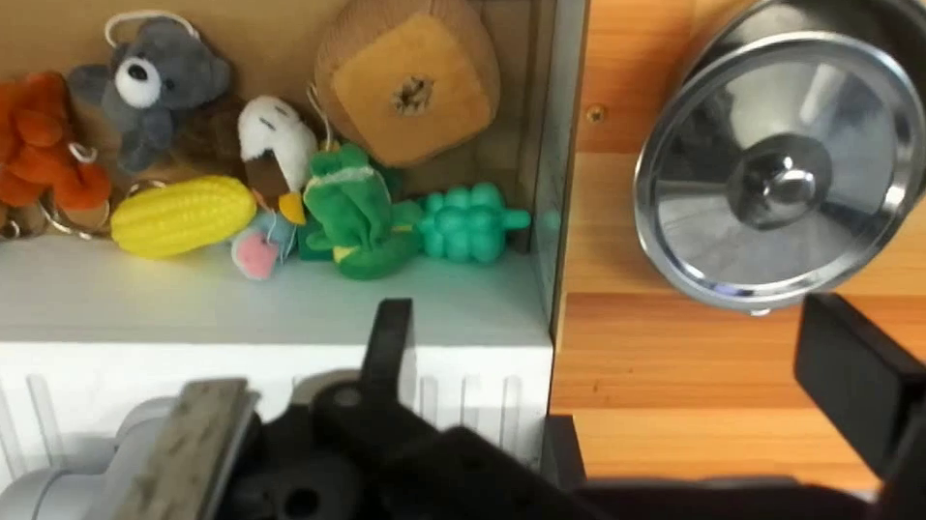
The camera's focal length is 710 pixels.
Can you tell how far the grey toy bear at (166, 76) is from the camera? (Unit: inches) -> The depth is 11.9 in.
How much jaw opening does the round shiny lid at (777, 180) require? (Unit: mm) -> About 102 mm across.
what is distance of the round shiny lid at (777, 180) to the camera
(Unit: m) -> Somewhere near 0.253 m.
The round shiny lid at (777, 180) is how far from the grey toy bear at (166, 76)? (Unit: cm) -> About 25.0 cm, straight-line.
